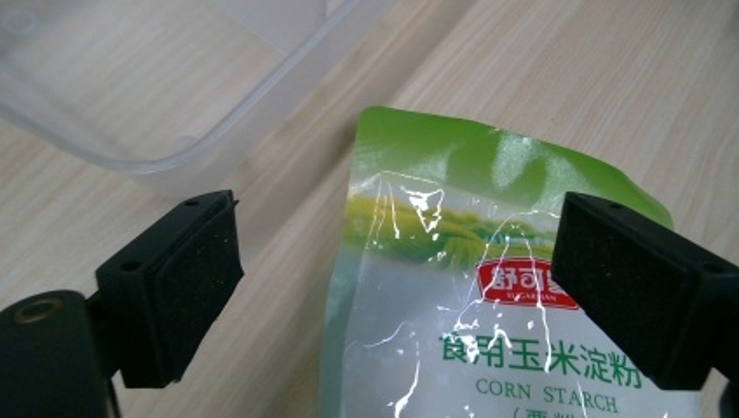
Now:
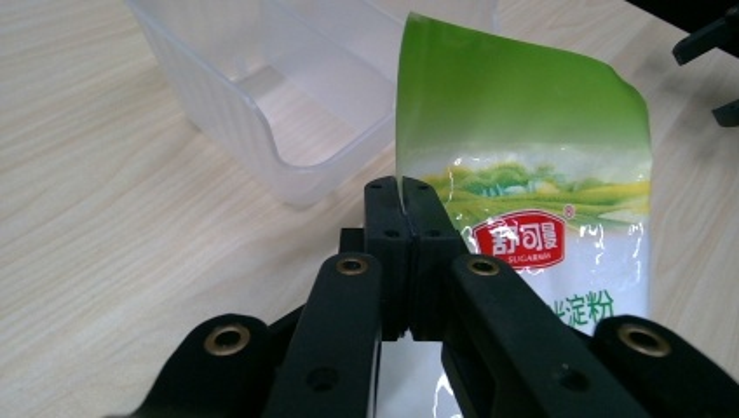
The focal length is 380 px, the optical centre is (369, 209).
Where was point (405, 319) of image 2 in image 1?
on the gripper
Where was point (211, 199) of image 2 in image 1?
[35, 195]
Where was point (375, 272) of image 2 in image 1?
on the gripper
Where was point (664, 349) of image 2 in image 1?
on the gripper
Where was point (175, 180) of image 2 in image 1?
out of view
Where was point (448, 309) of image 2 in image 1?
on the gripper
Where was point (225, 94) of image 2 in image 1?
out of view
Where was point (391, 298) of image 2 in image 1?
on the gripper
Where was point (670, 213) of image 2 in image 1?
[723, 150]
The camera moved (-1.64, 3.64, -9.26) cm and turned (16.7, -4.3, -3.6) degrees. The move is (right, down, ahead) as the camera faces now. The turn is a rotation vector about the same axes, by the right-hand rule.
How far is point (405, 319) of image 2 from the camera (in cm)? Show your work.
Match in image 1: it moves with the camera, so can't triangulate
Depth ≈ 8.9 cm
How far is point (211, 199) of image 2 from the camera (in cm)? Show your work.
Match in image 1: (35, 195)
Lens distortion: small
With the camera's turn undone = (35, 195) rotated by (-16.7, 4.3, 3.6) degrees = (74, 286)
Parallax in x = 74 − 211 = -137 px
Pixels from centre = 74 − 369 = -295 px
Depth = (focal length × move right − pixels from centre × move ahead) / parallax = (380 × (-1.64) − (-295) × (-9.26)) / (-137) = (-623.2 − 2731.7) / (-137) = -3354.9 / (-137) = 24.5 cm
